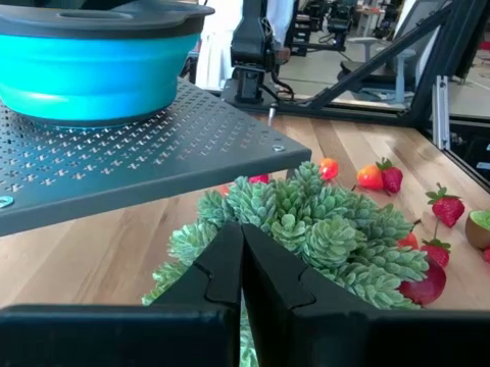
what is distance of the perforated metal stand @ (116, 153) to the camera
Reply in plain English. The camera is separated from the perforated metal stand @ (116, 153) by 22.9 centimeters.
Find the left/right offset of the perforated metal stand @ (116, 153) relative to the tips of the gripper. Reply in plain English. The sideways correction needed to align the end effector with the perforated metal stand @ (116, 153) is 7.4 centimeters left.
